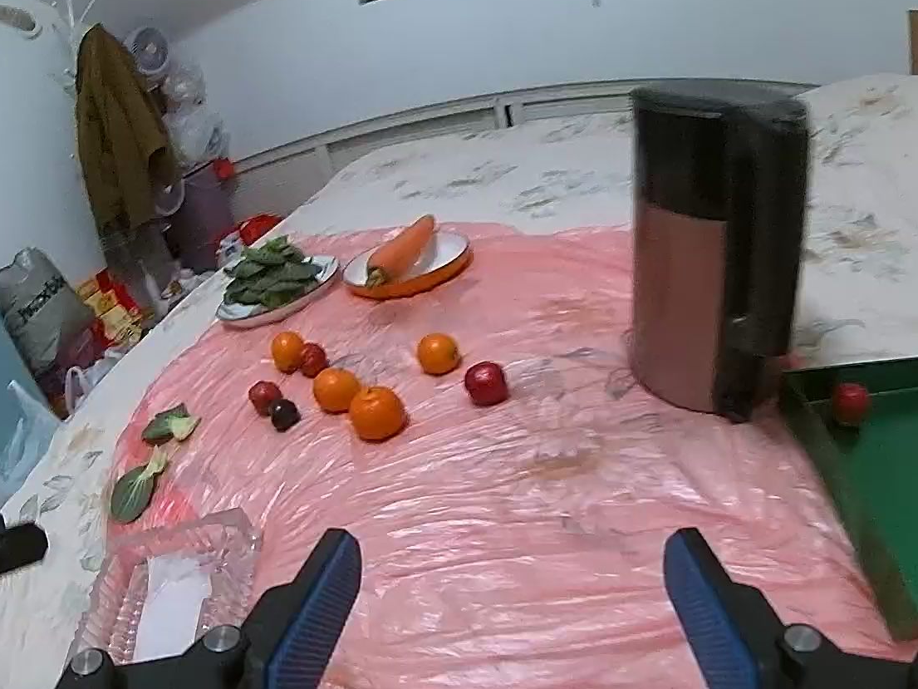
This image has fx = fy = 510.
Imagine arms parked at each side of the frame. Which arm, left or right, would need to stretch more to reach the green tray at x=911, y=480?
left
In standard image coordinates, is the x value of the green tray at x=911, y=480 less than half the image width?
no
